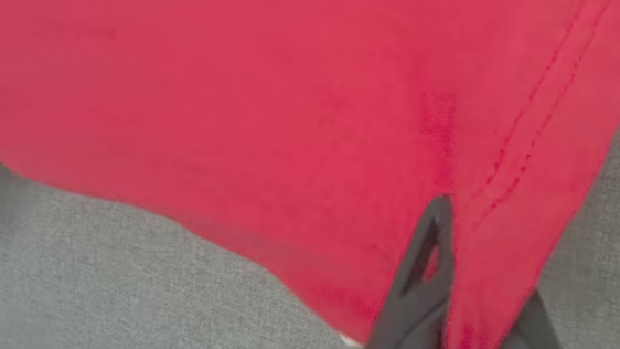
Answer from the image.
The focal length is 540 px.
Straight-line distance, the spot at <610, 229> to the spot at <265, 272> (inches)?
4.6 inches
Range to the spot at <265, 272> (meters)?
0.200 meters
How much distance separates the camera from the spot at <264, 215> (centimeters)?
18.8 centimeters
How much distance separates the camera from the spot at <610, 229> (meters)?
0.132 meters
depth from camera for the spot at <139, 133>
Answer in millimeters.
230 millimeters
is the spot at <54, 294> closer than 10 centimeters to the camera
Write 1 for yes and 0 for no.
0
